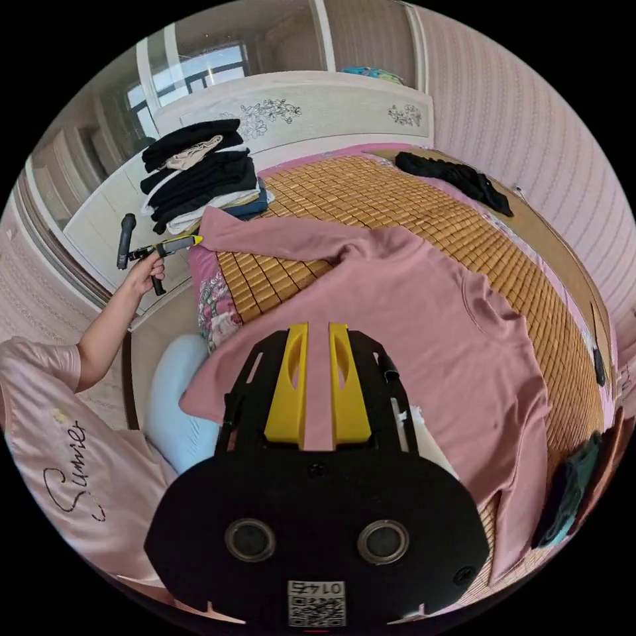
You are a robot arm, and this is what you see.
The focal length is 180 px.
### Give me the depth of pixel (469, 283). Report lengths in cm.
About 33.1 cm.

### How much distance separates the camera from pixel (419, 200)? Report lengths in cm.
About 53.0 cm.

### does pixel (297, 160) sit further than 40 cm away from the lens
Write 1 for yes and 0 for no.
1

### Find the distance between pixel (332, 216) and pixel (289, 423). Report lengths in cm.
About 55.7 cm.

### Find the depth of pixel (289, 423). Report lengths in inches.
About 2.4 in.

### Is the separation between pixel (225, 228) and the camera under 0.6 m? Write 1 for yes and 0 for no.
1

